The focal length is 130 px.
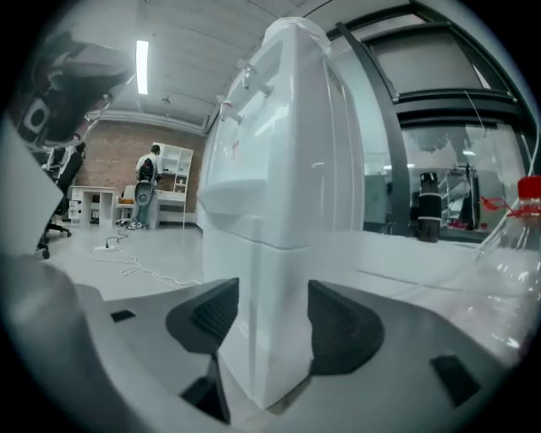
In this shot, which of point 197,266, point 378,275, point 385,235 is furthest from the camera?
point 197,266

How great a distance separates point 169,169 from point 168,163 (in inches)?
5.82

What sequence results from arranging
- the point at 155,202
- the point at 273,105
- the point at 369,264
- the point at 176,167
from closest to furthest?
1. the point at 273,105
2. the point at 369,264
3. the point at 155,202
4. the point at 176,167

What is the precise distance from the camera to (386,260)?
1.017ft

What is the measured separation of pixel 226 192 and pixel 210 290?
97mm

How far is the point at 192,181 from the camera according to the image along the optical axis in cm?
290.7

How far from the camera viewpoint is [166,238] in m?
1.426

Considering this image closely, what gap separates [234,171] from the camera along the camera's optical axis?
24.0cm

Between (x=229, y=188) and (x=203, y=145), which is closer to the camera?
(x=229, y=188)

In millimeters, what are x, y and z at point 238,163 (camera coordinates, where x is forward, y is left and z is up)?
(227, 65, 102)

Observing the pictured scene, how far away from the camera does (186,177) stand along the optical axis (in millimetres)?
2690

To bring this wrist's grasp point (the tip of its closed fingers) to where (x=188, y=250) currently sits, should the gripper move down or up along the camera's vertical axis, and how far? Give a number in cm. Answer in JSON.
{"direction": "down", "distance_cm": 29.1}

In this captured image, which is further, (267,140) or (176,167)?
(176,167)

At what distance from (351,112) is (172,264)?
1255 millimetres

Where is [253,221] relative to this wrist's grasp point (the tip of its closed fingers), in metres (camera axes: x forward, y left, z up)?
(0.018, 0.013, 0.049)

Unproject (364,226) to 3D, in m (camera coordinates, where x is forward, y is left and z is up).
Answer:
(0.547, -0.451, -0.045)

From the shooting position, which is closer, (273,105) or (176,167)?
(273,105)

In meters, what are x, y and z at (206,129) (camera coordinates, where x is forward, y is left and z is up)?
(2.835, 1.809, 2.379)

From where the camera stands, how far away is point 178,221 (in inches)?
108.58

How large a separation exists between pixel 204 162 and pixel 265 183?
10.663 feet

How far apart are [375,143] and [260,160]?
78.3cm

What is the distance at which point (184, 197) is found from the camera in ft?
8.028

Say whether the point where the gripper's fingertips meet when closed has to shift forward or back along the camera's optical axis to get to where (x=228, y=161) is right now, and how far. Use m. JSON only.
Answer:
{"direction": "forward", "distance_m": 0.167}

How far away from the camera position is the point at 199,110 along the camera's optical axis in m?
2.301

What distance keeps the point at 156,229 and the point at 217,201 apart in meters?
2.755

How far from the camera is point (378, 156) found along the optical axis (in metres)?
0.543

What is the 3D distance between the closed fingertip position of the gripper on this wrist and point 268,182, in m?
0.085
